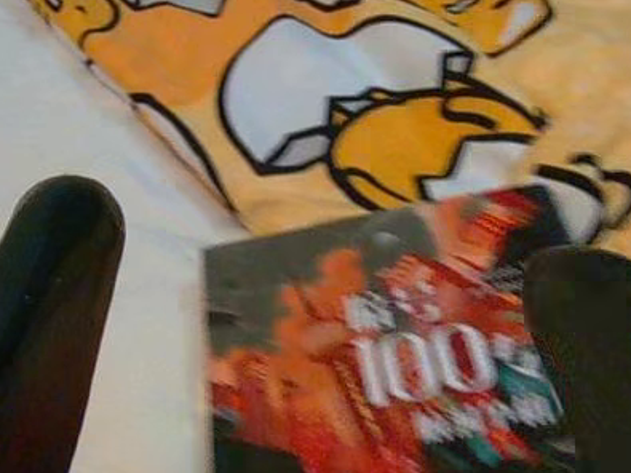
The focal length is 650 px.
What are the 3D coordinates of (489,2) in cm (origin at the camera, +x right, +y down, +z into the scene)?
(10.9, -14.8, 40.9)

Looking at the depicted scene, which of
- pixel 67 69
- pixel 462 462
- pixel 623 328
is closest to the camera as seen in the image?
pixel 623 328

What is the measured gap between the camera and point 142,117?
34.0 centimetres

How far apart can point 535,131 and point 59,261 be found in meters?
0.259

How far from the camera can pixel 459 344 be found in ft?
0.736

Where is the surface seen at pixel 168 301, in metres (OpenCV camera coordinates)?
(-0.060, 0.026, 0.261)

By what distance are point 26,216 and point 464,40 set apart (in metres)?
0.309

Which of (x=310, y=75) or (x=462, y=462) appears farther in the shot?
(x=310, y=75)

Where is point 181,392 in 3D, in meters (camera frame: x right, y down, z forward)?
(-0.048, 0.056, 0.233)

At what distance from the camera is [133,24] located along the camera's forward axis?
393mm

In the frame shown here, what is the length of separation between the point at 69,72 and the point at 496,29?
25.5cm

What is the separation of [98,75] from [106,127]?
0.048m

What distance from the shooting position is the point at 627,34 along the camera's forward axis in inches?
14.94

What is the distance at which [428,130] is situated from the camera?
31.2 cm

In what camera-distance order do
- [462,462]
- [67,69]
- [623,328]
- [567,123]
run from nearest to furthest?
[623,328]
[462,462]
[567,123]
[67,69]

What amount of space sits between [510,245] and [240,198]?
0.386ft

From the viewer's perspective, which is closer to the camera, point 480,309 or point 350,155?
point 480,309

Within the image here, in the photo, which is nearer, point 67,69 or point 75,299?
point 75,299

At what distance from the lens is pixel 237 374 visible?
228 mm

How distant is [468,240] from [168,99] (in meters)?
0.179

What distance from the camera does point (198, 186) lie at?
1.006ft

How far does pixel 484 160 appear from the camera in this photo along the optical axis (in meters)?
0.292

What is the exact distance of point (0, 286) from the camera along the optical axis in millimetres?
70
